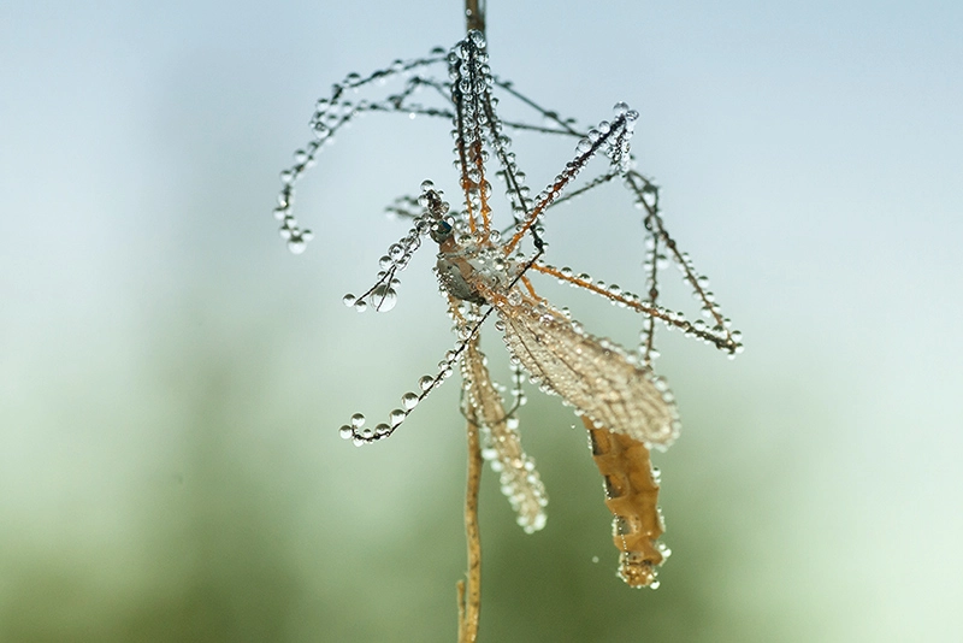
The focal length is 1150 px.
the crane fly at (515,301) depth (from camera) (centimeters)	4.4
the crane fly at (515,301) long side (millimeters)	21
